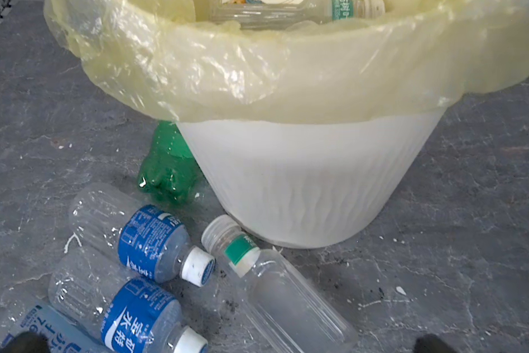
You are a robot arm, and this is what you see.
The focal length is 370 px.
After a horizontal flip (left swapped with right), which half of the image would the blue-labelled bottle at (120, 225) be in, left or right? right
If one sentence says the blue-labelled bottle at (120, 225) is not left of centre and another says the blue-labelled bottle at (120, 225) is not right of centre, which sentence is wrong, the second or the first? the first
